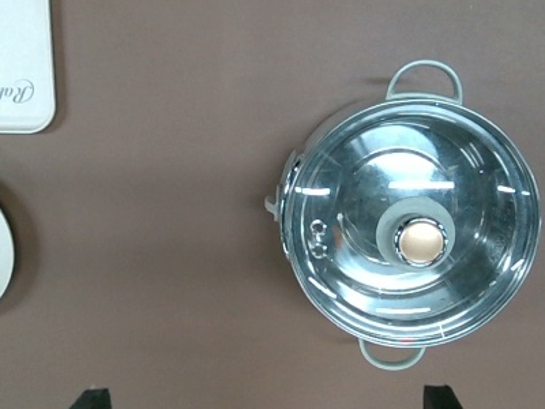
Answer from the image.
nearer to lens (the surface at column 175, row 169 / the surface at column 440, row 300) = The surface at column 440, row 300.
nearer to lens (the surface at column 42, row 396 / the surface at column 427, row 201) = The surface at column 427, row 201.
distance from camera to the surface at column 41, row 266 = 27 in.
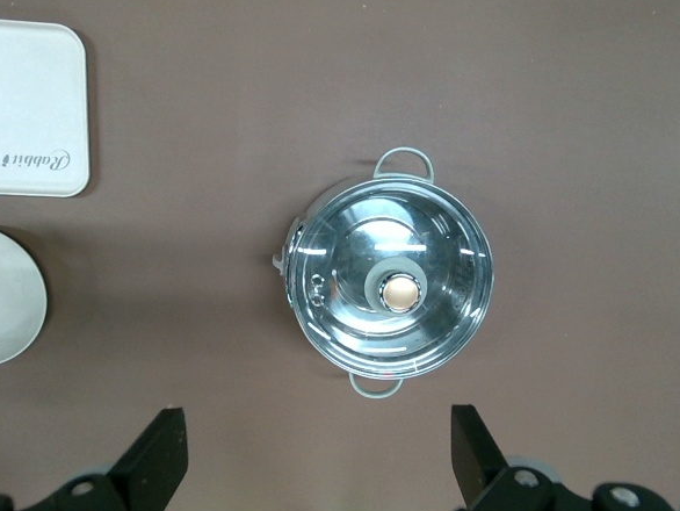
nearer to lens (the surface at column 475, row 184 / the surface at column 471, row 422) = The surface at column 471, row 422.
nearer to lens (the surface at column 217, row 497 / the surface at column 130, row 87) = The surface at column 130, row 87.
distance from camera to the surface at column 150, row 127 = 24 in.
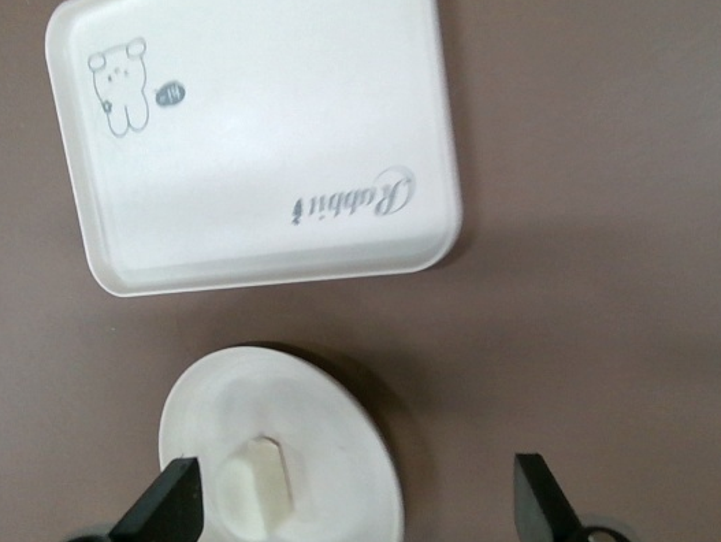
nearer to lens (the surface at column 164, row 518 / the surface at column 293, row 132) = The surface at column 164, row 518.
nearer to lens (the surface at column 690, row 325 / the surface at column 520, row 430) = The surface at column 690, row 325.
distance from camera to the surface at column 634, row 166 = 10 in.
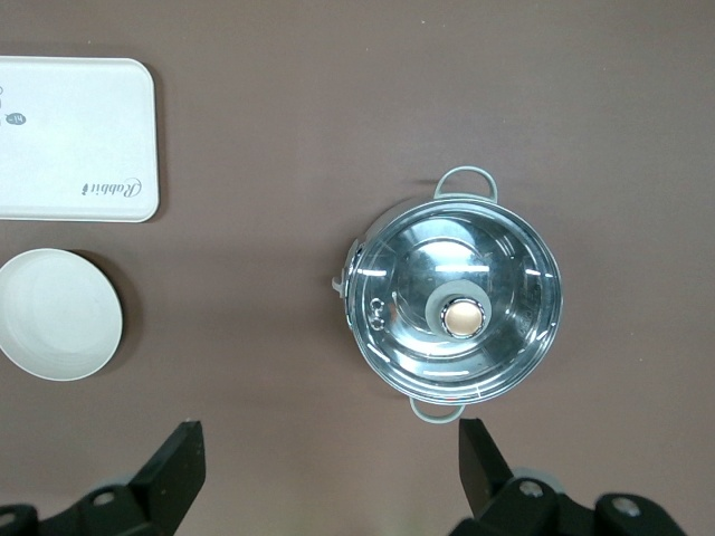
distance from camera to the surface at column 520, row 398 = 25 in.
